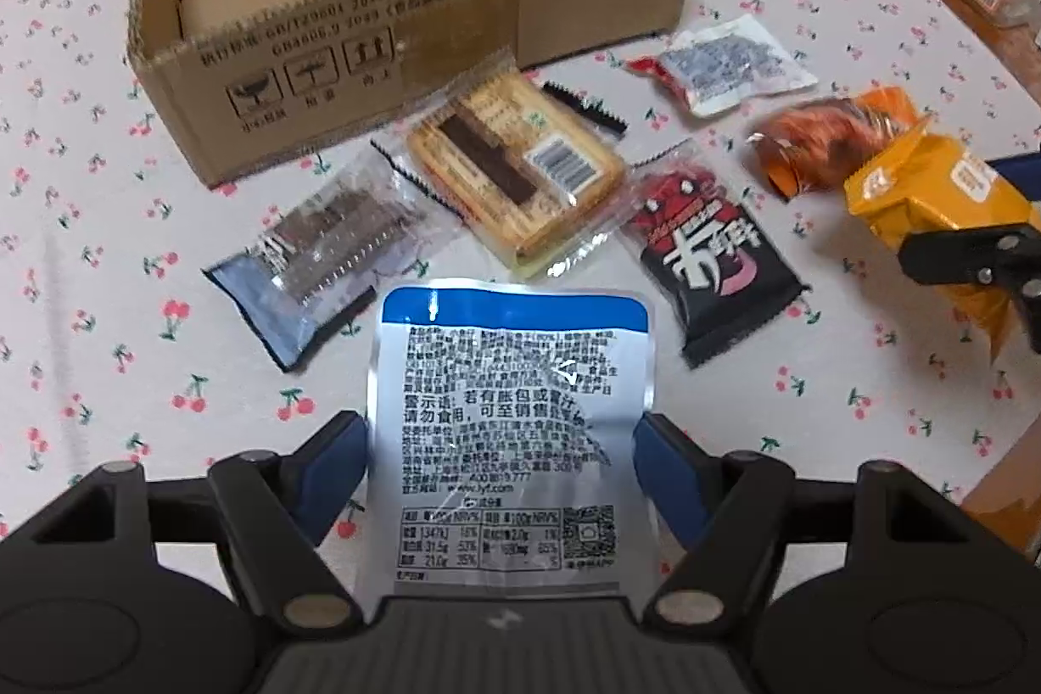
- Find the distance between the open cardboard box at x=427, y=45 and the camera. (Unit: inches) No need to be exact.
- 10 inches.
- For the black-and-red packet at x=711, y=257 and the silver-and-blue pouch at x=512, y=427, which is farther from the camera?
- The black-and-red packet.
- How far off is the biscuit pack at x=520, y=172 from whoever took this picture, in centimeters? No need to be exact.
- 23 centimeters.
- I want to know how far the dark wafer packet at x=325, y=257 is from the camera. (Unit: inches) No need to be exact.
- 9 inches.
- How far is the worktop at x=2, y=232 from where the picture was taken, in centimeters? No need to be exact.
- 25 centimeters.
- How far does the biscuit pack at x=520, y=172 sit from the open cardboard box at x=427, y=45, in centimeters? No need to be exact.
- 7 centimeters.
